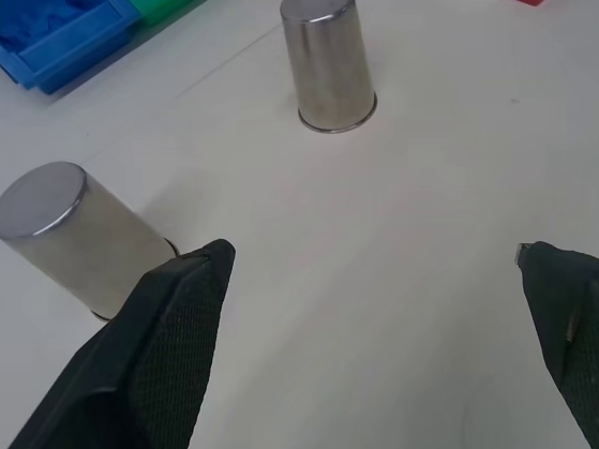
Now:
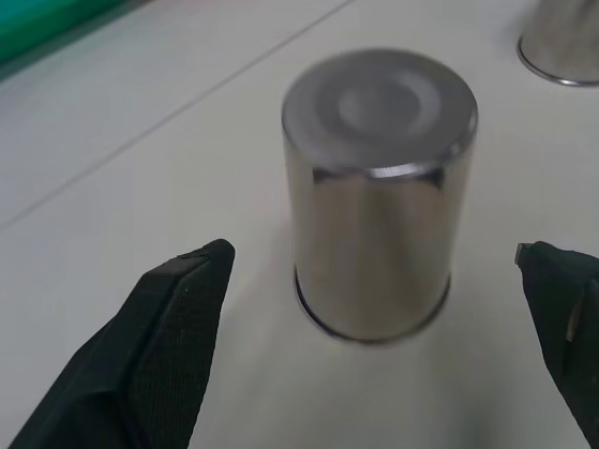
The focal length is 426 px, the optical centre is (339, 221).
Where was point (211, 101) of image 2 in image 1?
[279, 31]
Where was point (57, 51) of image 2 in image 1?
[184, 13]
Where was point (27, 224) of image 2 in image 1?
[183, 97]
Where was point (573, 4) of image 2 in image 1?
out of view
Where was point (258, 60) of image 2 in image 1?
hidden
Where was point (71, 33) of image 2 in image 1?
[190, 2]
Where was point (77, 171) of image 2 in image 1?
[206, 72]
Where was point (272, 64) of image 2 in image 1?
hidden
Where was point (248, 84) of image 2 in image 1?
hidden
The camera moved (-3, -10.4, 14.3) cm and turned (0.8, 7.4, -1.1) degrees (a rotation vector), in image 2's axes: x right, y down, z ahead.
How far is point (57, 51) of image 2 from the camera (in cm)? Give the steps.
In image 1: (184, 13)
Lens distortion: small
Without the rotation = (184, 13) rotated by (-0.8, -7.4, 1.1) degrees = (124, 5)
Disparity in x = 124 - 57 = 67 px
Pixels from centre = 124 - 339 = -215 px
Depth = (focal length × move right - pixels from centre × move ahead) / disparity = (426 × (-3) - (-215) × 14.3) / 67 = (-1278 - (-3074.5)) / 67 = 1796.5 / 67 = 26.8 cm
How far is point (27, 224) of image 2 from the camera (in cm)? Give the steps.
In image 1: (183, 97)
Lens distortion: small
Without the rotation = (183, 97) rotated by (-0.8, -7.4, 1.1) degrees = (121, 93)
Disparity in y = 93 - 224 = -131 px
Pixels from centre = 93 - 221 = -128 px
Depth = (focal length × move down - pixels from centre × move ahead) / disparity = (426 × (-10.4) - (-128) × 14.3) / (-131) = (-4430.4 - (-1830.4)) / (-131) = -2600 / (-131) = 19.8 cm
